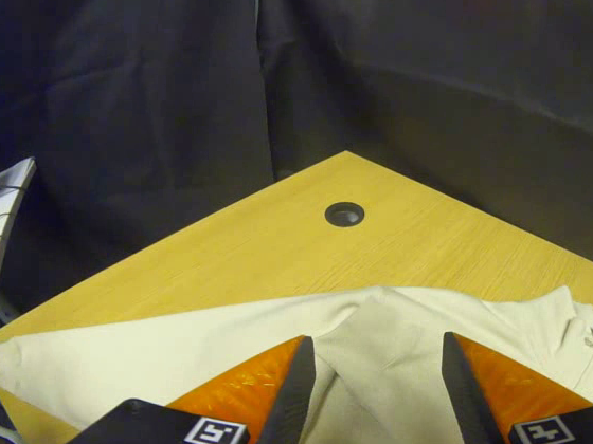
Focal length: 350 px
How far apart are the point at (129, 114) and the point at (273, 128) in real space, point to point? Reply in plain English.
36.9 centimetres
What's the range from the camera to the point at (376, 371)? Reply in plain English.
26.1 centimetres.
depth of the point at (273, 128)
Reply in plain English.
77.1 centimetres or so.
